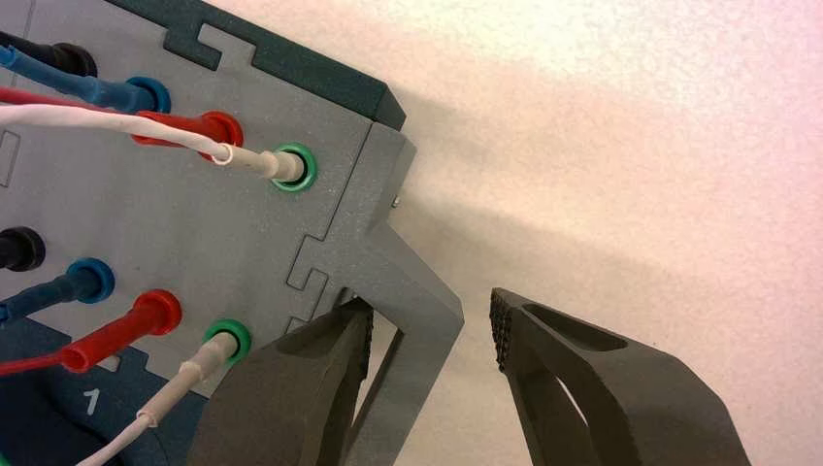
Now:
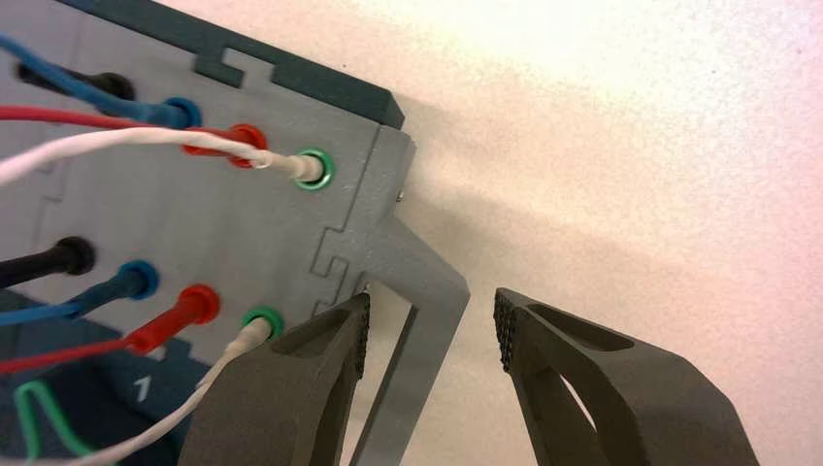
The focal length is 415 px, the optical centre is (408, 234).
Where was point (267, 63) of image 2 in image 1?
moved
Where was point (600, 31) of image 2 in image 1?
out of view
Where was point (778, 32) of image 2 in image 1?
out of view
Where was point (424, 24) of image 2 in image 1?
out of view
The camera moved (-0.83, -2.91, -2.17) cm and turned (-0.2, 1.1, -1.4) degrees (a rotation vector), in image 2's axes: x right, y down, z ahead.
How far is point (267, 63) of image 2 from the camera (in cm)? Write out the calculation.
Same point in image 1: it moved, so can't triangulate
Estimated depth ≈ 12.3 cm
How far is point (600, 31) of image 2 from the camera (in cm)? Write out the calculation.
Same point in image 1: out of view, so can't triangulate
Estimated depth ≈ 20.6 cm
